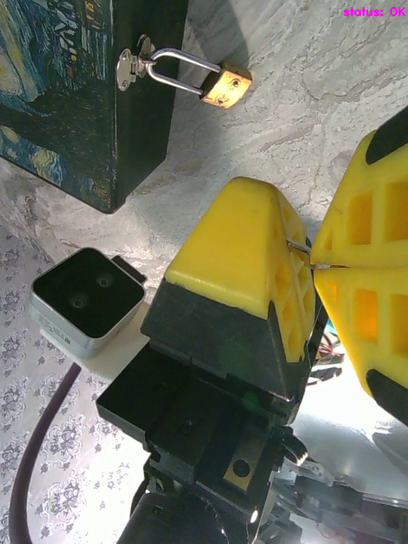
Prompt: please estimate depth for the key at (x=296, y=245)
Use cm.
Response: 10.9 centimetres

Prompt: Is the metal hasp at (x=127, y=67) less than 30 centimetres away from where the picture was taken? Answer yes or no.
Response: Yes

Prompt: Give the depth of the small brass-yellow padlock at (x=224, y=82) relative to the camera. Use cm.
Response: 22.0 centimetres

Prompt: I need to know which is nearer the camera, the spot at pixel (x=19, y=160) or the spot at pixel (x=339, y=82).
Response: The spot at pixel (x=339, y=82)

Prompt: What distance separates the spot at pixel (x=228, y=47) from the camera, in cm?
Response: 22.6 centimetres

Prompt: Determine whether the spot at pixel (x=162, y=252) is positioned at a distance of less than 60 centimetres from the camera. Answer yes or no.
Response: Yes

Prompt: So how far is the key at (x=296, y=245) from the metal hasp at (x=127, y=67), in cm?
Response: 15.0 centimetres

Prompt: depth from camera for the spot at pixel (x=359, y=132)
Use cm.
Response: 22.6 centimetres

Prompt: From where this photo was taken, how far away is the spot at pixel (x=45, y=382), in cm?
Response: 58.3 centimetres

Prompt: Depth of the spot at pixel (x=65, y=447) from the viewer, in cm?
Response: 55.7 centimetres

